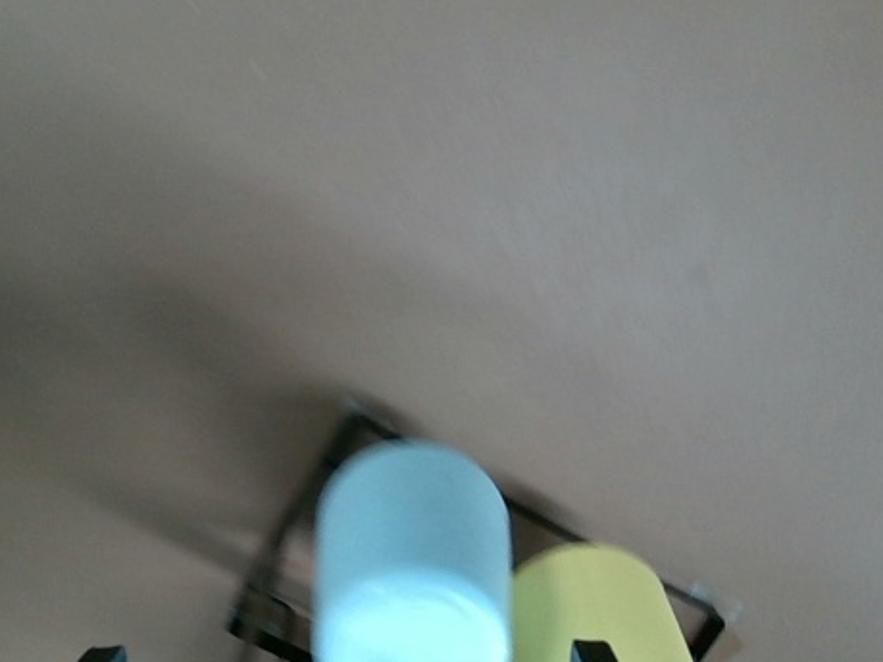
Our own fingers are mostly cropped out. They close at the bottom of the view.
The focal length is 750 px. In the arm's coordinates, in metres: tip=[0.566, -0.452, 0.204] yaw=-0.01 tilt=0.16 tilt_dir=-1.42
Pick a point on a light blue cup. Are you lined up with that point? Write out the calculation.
Light blue cup: at (410, 587)
Where the gripper would land: (364, 454)
Offset right in the image ≈ 0.014 m
Offset up in the image ≈ -0.015 m
Image right, in the arm's axes = (cos(yaw), sin(yaw)) = (cos(-0.01), sin(-0.01)) = (1.000, -0.010)
Image up, in the arm's axes = (-sin(yaw), cos(yaw)) = (0.010, 1.000)
Move = offset right × image right + offset up × image up = 0.014 × (1.000, -0.010) + (-0.015) × (0.010, 1.000) = (0.014, -0.015) m
New position = tip + move = (0.566, -0.452) + (0.014, -0.015) = (0.580, -0.467) m
Length of the move = √(0.014² + (-0.015)²) = 0.021 m
Lined up (within 0.02 m)? 0.021 ≥ 0.02, so no
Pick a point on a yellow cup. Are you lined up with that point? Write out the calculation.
Yellow cup: at (595, 593)
Where the gripper would land: (364, 454)
Offset right in the image ≈ 0.087 m
Offset up in the image ≈ -0.051 m
Image right, in the arm's axes = (cos(yaw), sin(yaw)) = (cos(-0.01), sin(-0.01)) = (1.000, -0.010)
Image up, in the arm's axes = (-sin(yaw), cos(yaw)) = (0.010, 1.000)
Move = offset right × image right + offset up × image up = 0.087 × (1.000, -0.010) + (-0.051) × (0.010, 1.000) = (0.086, -0.052) m
New position = tip + move = (0.566, -0.452) + (0.086, -0.052) = (0.652, -0.504) m
Length of the move = √(0.086² + (-0.052)²) = 0.100 m
Lined up (within 0.02 m)? 0.100 ≥ 0.02, so no
